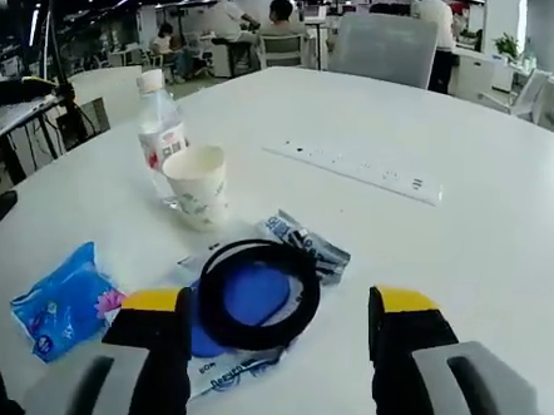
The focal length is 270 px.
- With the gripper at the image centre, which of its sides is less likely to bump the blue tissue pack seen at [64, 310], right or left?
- Right.
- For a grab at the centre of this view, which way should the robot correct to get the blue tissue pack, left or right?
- Left.
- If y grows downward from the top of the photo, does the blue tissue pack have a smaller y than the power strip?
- No.
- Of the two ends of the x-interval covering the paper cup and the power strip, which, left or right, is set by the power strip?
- Right.
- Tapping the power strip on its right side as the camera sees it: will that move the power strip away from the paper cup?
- No.
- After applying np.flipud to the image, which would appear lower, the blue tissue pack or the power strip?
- The power strip.
